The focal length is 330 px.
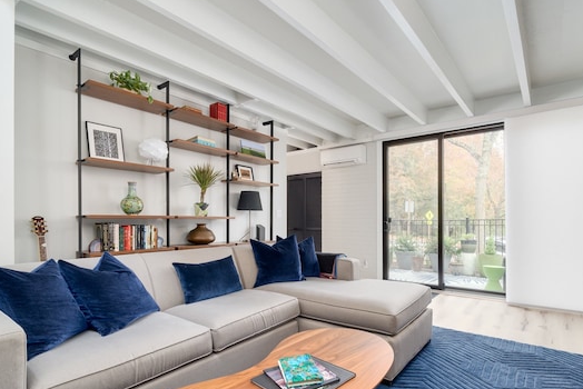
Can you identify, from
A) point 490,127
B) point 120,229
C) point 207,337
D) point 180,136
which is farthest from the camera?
point 490,127

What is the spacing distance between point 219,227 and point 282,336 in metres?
2.05

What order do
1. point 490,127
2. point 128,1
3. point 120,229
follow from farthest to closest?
point 490,127
point 120,229
point 128,1

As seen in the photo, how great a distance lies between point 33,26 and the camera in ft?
8.04

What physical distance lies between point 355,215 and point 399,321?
3.49 meters

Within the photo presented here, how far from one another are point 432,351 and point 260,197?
9.70 feet

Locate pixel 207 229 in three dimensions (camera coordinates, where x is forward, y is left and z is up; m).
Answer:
(3.60, 0.92, -0.39)

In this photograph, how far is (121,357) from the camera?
4.88 ft

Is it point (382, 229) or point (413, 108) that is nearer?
point (413, 108)

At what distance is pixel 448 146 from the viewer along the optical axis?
485 cm

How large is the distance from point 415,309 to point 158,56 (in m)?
2.90

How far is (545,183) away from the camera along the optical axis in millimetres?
3896

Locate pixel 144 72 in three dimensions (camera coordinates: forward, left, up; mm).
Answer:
(3344, 1472, 1213)

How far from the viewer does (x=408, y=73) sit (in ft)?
12.1

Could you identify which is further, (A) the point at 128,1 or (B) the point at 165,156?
(B) the point at 165,156

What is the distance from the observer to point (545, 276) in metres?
3.84

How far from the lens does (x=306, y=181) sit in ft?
22.6

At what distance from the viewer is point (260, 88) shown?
3704 millimetres

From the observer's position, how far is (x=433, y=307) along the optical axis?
3.94 m

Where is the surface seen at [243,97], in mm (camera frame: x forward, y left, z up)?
(3983, 578, 1163)

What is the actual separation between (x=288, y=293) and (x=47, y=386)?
173cm

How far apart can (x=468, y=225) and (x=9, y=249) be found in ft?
16.3
